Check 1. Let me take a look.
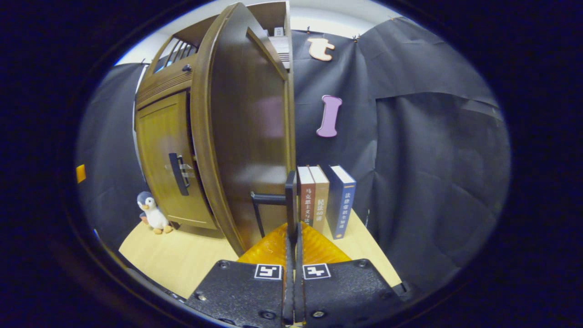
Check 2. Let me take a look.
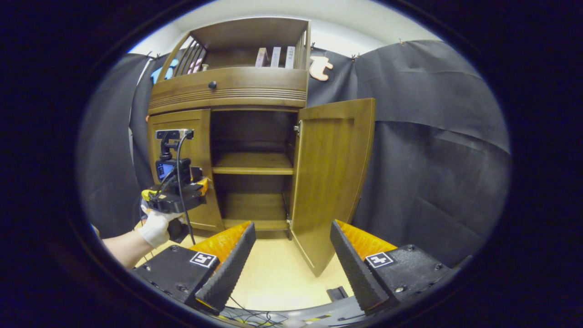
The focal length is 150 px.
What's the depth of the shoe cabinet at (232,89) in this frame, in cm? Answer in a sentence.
The z-distance from the camera to the shoe cabinet at (232,89) is 32.0 cm.

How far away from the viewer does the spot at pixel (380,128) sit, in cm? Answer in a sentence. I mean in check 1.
The spot at pixel (380,128) has a depth from the camera of 80.5 cm.

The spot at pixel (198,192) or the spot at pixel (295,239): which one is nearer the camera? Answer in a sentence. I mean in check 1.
When the spot at pixel (198,192) and the spot at pixel (295,239) are compared by distance to the camera, the closer is the spot at pixel (295,239).

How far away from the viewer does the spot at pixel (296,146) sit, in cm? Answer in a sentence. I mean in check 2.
Relative to the camera, the spot at pixel (296,146) sits at a depth of 41.4 cm.

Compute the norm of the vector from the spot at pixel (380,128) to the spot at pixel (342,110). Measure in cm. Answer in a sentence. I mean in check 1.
The direct distance between the spot at pixel (380,128) and the spot at pixel (342,110) works out to 29.3 cm.

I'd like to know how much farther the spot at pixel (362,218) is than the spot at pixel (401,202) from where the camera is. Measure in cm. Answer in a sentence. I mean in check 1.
The difference in camera distance, the spot at pixel (362,218) minus the spot at pixel (401,202), is 42.8 cm.

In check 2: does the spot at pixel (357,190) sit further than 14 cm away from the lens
Yes.

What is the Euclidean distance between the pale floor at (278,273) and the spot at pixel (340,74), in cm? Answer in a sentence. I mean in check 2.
The real-world distance between the pale floor at (278,273) and the spot at pixel (340,74) is approximately 147.3 cm.

